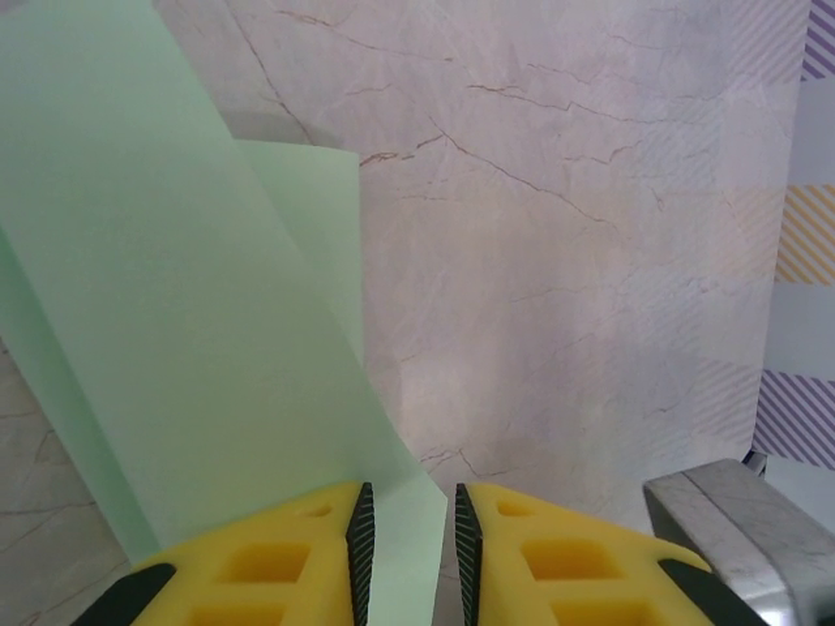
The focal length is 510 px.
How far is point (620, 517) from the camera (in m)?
0.248
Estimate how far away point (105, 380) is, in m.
0.080
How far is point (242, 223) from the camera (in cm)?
8.9
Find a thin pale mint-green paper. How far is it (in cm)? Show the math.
Location: (189, 325)
Edge pixels: (77, 400), (306, 267)
Span in pixels = √((306 - 77)² + (400 - 267)²) = 265 px
True span ≈ 4.3 cm
Distance from the camera = focal length × true span / span in pixels = 510 × 4.3 / 265 = 8.3 cm
